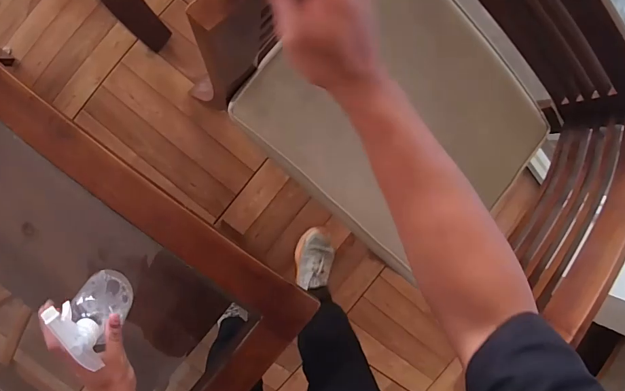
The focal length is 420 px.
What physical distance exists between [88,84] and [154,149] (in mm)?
268

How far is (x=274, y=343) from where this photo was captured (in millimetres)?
631

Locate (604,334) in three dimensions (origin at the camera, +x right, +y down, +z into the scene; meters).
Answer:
(1.179, 0.543, 1.304)

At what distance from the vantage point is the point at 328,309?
1.04 m

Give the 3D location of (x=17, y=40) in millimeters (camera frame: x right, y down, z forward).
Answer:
(-821, -444, 913)

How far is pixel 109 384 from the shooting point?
415 millimetres

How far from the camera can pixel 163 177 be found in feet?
3.53

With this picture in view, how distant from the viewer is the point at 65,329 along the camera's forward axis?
372mm

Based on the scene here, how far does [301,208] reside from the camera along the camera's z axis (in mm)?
1172

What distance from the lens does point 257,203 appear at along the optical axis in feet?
3.83

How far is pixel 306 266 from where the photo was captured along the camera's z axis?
112.9 cm

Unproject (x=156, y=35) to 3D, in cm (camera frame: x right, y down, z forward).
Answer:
(-39.9, -41.9, 98.4)

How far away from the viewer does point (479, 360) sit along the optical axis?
0.28 meters

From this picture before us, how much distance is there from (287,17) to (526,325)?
0.29 m
